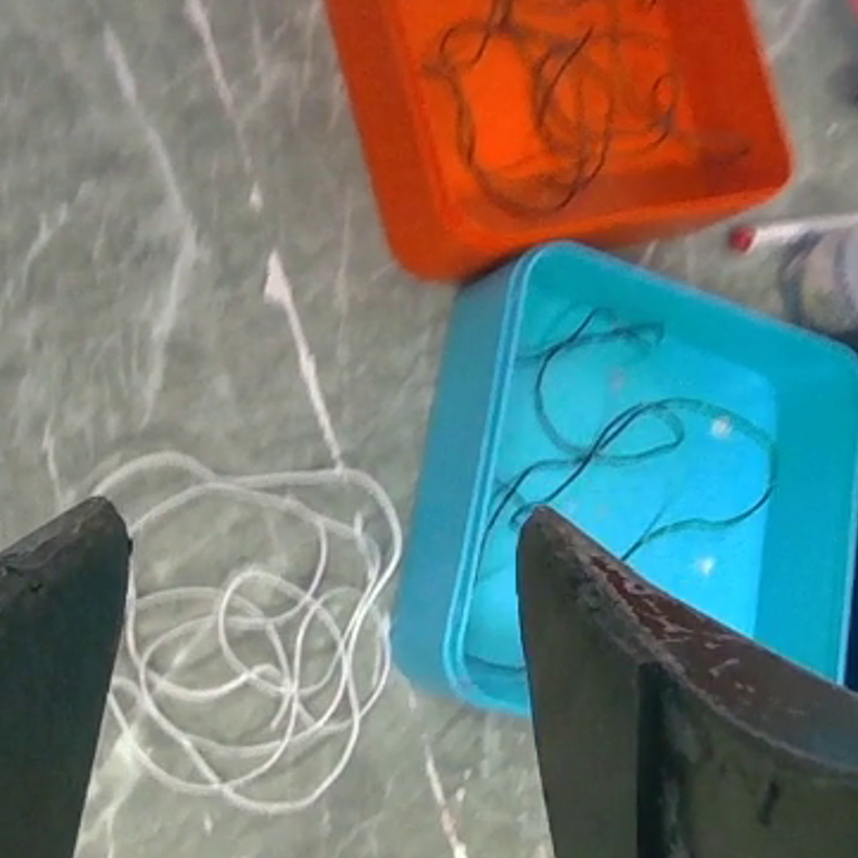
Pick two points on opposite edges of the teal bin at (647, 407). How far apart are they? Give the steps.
Actual size ≈ 19.5 cm
Edges: (425, 456), (853, 536)
Size in pixels = √((853 - 425)² + (536 - 456)²) = 435 px
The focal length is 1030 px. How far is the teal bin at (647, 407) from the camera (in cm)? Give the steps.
Depth = focal length · actual size / size in pixels = 1030 · 19.5 / 435 = 46.2 cm
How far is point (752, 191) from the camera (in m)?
0.484
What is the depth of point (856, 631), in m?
0.464
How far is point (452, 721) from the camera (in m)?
0.427
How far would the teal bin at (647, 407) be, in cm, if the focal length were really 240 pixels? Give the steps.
Depth = focal length · actual size / size in pixels = 240 · 19.5 / 435 = 10.8 cm
